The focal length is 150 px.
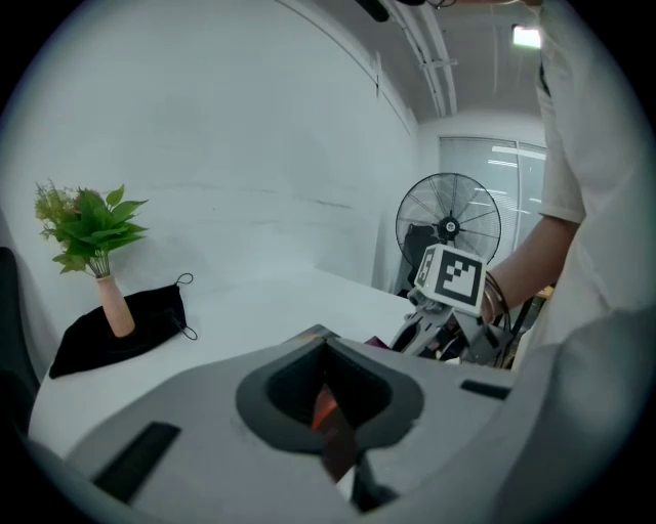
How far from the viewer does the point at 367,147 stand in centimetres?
82.3

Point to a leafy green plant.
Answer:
(88, 226)

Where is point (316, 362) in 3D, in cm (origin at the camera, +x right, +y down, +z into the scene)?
(-0.8, 6.6, 9.1)

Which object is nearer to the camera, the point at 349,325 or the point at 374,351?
the point at 374,351

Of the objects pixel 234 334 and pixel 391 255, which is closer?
pixel 234 334

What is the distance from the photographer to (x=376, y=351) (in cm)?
8.5

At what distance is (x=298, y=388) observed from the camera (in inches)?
2.86

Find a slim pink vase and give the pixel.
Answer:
(114,308)

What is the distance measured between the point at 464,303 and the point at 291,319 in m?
0.320

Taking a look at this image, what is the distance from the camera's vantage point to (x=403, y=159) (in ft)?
4.195

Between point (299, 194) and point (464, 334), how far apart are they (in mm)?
622

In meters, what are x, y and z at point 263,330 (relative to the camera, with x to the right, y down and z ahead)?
(-0.134, 0.138, 0.289)

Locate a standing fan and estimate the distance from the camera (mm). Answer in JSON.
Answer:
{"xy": [450, 226], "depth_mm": 931}

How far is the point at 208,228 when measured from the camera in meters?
0.371

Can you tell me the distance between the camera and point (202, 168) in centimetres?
31.2

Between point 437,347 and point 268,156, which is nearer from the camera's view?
point 437,347

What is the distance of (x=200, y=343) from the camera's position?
21.7cm

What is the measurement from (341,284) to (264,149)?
21.40 inches

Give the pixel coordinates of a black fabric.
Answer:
(133, 330)

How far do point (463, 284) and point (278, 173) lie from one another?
586 millimetres

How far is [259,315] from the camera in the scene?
333 mm
